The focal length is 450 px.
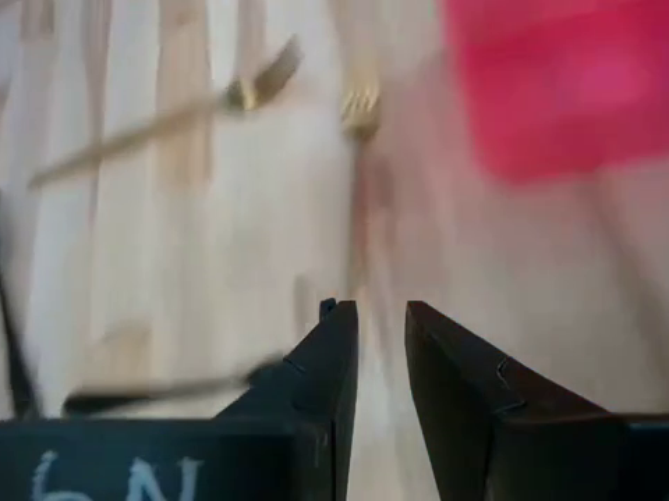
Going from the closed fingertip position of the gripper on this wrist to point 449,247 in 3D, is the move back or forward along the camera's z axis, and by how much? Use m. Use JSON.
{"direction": "forward", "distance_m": 0.132}

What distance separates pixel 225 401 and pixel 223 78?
218mm

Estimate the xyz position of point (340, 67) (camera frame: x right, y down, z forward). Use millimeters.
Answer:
(4, -122, 300)

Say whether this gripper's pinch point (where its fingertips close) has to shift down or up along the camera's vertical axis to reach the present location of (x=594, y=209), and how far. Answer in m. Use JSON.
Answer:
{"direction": "up", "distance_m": 0.039}

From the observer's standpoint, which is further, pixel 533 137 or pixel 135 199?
pixel 135 199

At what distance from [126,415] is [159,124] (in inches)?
7.59

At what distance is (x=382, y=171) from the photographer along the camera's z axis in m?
0.267

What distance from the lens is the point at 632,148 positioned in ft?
0.767

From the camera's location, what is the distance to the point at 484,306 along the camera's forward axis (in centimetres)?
22.7

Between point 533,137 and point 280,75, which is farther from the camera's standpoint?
point 280,75

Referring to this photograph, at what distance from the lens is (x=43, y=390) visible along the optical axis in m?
0.271

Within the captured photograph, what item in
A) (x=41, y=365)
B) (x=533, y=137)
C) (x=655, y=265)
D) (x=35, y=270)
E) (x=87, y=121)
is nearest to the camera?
(x=655, y=265)

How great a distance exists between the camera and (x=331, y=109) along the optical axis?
0.953 feet

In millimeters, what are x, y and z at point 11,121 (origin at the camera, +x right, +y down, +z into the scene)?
(-255, -102, 361)

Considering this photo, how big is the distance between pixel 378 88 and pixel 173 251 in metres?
0.164

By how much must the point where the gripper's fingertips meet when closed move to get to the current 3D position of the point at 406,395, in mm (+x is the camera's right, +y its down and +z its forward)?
(22, 54, 113)

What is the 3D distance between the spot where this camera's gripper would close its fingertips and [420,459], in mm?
132

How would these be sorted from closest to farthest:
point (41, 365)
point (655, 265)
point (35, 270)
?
point (655, 265) → point (41, 365) → point (35, 270)

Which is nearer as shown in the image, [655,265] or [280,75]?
[655,265]

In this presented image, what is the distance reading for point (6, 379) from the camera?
0.279 metres

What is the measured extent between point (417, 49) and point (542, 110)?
0.294 ft

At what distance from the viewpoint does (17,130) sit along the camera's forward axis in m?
0.356

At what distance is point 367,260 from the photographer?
25.0 centimetres

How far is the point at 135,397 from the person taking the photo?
25.6 cm

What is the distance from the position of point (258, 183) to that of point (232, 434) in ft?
0.851

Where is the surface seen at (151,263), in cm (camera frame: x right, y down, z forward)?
(-11.3, 0.8, 28.3)

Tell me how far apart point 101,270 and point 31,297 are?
0.169ft
